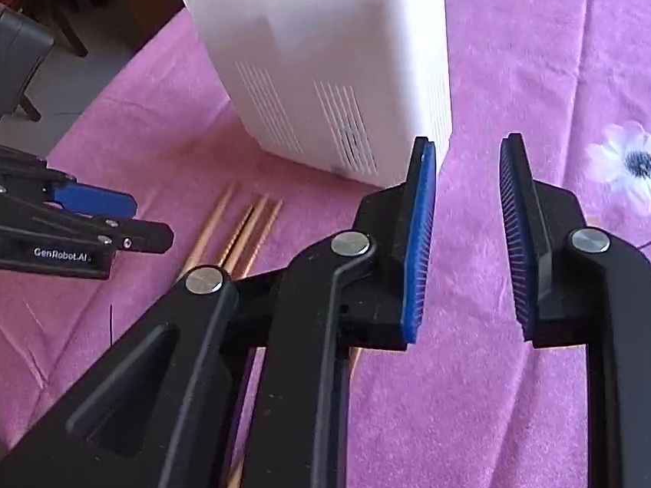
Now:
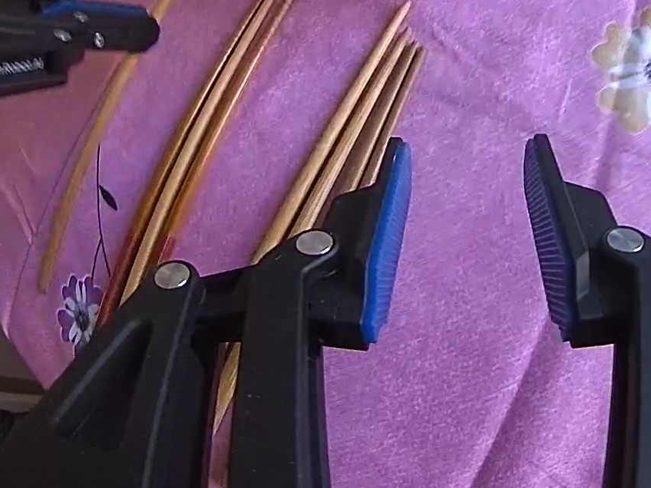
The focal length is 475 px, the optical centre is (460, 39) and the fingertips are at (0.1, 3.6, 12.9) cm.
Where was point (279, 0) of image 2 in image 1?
[266, 210]
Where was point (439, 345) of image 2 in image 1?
[420, 472]
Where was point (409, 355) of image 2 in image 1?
[397, 481]
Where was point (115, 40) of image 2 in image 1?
[140, 243]
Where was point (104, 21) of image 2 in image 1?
[131, 227]
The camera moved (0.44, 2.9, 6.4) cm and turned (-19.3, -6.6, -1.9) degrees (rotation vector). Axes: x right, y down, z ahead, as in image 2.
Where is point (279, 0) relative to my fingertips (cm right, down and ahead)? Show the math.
In image 1: (266, 210)
Lens distortion: too large to triangulate
Depth by eye ~ 24.0 cm
Right of the camera ~ -9.7 cm
Down from the camera ~ -2.1 cm
Offset = (right, down, depth) - fingertips = (-9.7, -2.1, 24.0) - (0.1, 3.6, 12.9) = (-9.8, -5.7, 11.1) cm
Between the fingers? no
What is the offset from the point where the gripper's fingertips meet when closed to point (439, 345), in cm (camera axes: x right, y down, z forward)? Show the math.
In image 1: (420, 472)
Lens distortion: too large to triangulate
Depth by eye ~ 14.7 cm
Right of the camera ~ -0.8 cm
Down from the camera ~ 11.2 cm
Offset = (right, down, depth) - fingertips = (-0.8, 11.2, 14.7) - (0.1, 3.6, 12.9) = (-0.9, 7.6, 1.8) cm
Between the fingers? no
